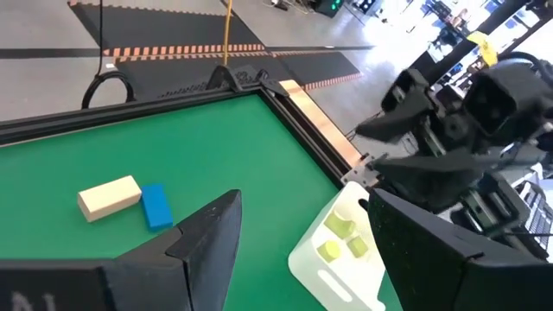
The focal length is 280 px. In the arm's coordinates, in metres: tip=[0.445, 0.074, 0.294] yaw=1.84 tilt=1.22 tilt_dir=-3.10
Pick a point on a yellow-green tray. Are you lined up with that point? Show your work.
Yellow-green tray: at (330, 250)
Going straight down, the gripper lands: below the picture
Offset right in the picture ≈ 0.206 m
Offset up in the picture ≈ 0.133 m
Picture right, in the arm's axes = (cos(yaw), sin(yaw)) = (cos(1.84), sin(1.84)) = (-0.266, 0.964)
Picture up, in the arm's axes = (-sin(yaw), cos(yaw)) = (-0.964, -0.266)
Move = offset right × picture right + offset up × picture up = 0.206 × (-0.266, 0.964) + 0.133 × (-0.964, -0.266) = (-0.183, 0.163) m
Goal = tip + move = (0.445, 0.074) + (-0.183, 0.163) = (0.262, 0.237) m
Distance to move = √((-0.183)² + 0.163²) = 0.245 m
Lined up (within 0.02 m)? 0.245 ≥ 0.02, so no
